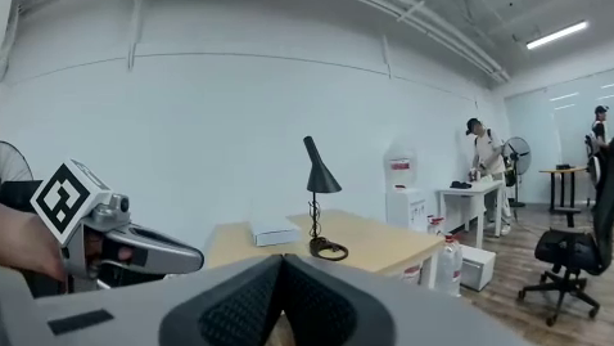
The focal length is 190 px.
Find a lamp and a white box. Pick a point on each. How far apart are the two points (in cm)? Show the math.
Lamp: pixel (321, 180), depth ≈ 74.9 cm
White box: pixel (267, 230), depth ≈ 94.9 cm
Difference in the image plane ≈ 36.1 cm
Depth difference = 94.9 - 74.9 = 20.0 cm
Distance = √(difference in the image plane² + depth difference²) = √(36.1² + 20.0²) = 41.3 cm
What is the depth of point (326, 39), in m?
1.805
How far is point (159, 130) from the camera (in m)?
1.300
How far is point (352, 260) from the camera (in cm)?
68.3
